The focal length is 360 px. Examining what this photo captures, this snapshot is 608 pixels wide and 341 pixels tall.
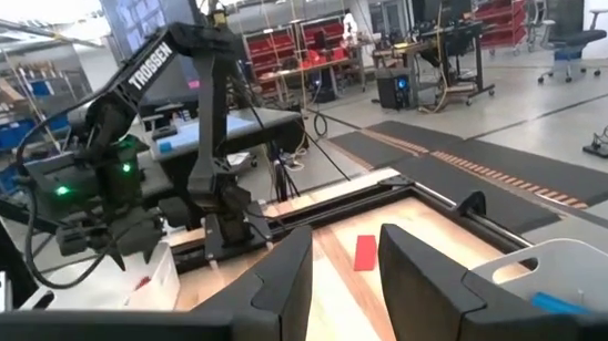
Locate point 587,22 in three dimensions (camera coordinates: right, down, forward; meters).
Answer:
(3.751, -1.960, 4.681)

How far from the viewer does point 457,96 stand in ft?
16.139

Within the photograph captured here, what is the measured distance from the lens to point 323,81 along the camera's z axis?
5607 mm

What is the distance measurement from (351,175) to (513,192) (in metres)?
1.311

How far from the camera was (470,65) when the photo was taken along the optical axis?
5.187 meters

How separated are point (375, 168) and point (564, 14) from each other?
370.9 cm

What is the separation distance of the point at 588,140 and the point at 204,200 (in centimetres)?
332.7

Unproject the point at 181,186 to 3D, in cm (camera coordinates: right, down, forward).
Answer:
(-34.9, 4.6, 103.5)

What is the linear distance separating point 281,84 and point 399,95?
1.697m

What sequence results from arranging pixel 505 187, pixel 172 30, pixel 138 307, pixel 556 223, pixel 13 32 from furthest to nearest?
pixel 13 32 > pixel 505 187 > pixel 556 223 > pixel 172 30 > pixel 138 307

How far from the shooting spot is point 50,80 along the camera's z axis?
4392 millimetres

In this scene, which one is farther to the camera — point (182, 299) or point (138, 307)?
point (182, 299)

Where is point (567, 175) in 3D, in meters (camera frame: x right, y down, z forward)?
(1.800, 0.034, 2.395)

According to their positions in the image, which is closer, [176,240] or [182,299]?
[182,299]

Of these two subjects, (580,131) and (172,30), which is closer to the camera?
(172,30)

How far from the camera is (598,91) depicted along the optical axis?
3.893 metres

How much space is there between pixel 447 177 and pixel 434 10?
2853mm

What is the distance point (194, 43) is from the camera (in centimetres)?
59.7

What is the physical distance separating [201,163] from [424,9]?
4.880m

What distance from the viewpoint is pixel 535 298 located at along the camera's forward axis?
384 mm

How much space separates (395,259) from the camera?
0.087m

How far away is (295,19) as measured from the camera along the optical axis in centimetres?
492.4

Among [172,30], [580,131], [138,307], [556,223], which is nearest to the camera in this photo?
[138,307]
